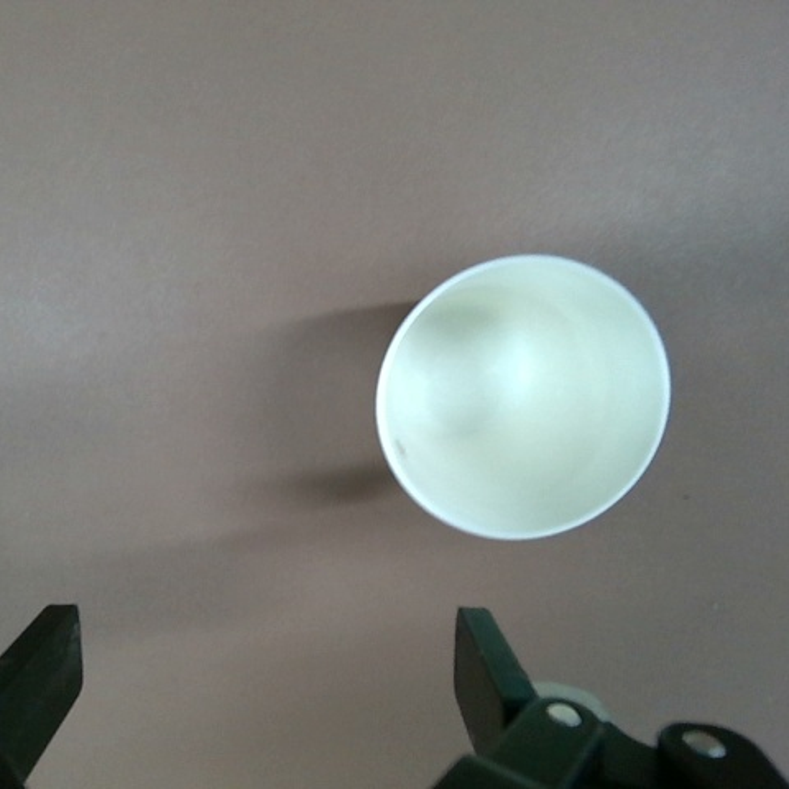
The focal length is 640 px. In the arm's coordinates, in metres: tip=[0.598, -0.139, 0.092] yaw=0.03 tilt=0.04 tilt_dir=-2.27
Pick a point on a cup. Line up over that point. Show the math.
Cup: at (523, 393)
Going straight down, the gripper lands at: (289, 524)
Error right in the picture ≈ 0.094 m
Error up in the picture ≈ 0.053 m
Picture right, in the arm's axes = (cos(yaw), sin(yaw)) = (cos(0.03), sin(0.03)) = (1.000, 0.030)
Picture up, in the arm's axes = (-sin(yaw), cos(yaw)) = (-0.030, 1.000)
Move = error right × picture right + error up × picture up = 0.094 × (1.000, 0.030) + 0.053 × (-0.030, 1.000) = (0.092, 0.056) m
New position = tip + move = (0.598, -0.139) + (0.092, 0.056) = (0.690, -0.083) m
Distance to move = √(0.092² + 0.056²) = 0.108 m
Already lined up (within 0.02 m)? 0.108 ≥ 0.02, so no
